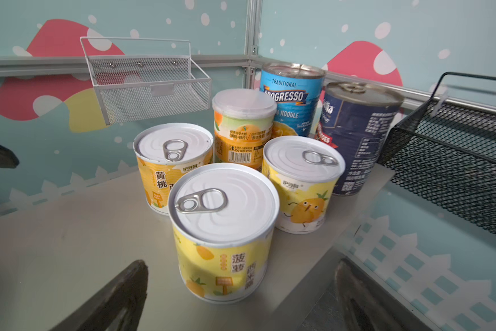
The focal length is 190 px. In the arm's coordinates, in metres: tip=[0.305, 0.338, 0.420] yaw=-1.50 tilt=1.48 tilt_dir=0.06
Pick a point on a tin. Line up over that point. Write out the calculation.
Tin: pixel (223, 199)
Going straight down, the gripper lands at: (231, 328)
Offset right in the image ≈ -0.010 m
Offset up in the image ≈ 0.046 m
Image right, in the arm's axes = (cos(yaw), sin(yaw)) = (cos(-1.50), sin(-1.50)) = (0.071, -0.997)
Image up, in the arm's axes = (-sin(yaw), cos(yaw)) = (0.997, 0.071)
Move = offset right · image right + offset up · image up = -0.010 · (0.071, -0.997) + 0.046 · (0.997, 0.071) = (0.045, 0.013) m
Target = tip + move = (0.305, 0.338) + (0.045, 0.013) = (0.350, 0.351) m
Distance to move = √(0.045² + 0.013²) = 0.047 m
Lined up to begin with (within 0.02 m)? 0.047 ≥ 0.02, so no
